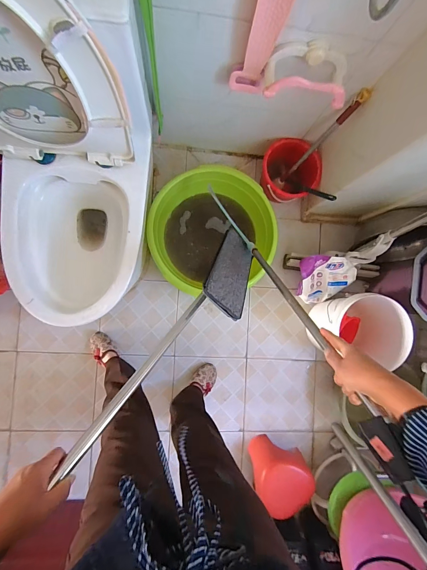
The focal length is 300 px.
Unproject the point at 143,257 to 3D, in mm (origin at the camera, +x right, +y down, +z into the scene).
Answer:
(-274, -108, 1170)

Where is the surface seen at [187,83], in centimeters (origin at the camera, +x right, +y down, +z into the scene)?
(-8.8, -66.9, 98.5)

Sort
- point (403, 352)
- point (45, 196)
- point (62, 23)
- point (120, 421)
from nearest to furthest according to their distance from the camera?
1. point (62, 23)
2. point (120, 421)
3. point (45, 196)
4. point (403, 352)

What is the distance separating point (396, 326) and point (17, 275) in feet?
3.945

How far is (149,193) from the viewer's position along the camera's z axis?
1.162 metres

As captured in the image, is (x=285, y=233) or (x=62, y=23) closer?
(x=62, y=23)

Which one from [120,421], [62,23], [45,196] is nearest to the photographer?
[62,23]

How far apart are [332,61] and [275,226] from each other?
0.500 meters

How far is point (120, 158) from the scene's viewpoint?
2.526 ft

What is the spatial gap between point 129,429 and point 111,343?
0.465 meters

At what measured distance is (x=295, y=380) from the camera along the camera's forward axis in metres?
1.264

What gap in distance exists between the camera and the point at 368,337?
1154 millimetres

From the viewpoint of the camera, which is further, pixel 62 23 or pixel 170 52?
pixel 170 52

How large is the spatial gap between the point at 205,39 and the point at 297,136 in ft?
1.418

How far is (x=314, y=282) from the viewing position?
3.811ft

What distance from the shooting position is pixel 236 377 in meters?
1.230

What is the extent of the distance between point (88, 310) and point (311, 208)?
91.8cm

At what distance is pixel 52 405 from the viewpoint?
3.727ft

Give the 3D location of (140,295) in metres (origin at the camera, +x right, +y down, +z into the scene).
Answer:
(-0.295, 0.041, 1.196)

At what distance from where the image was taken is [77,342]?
45.27 inches

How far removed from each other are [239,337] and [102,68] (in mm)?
984

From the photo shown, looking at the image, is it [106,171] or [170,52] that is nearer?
[106,171]

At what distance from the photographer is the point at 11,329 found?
1.124 meters
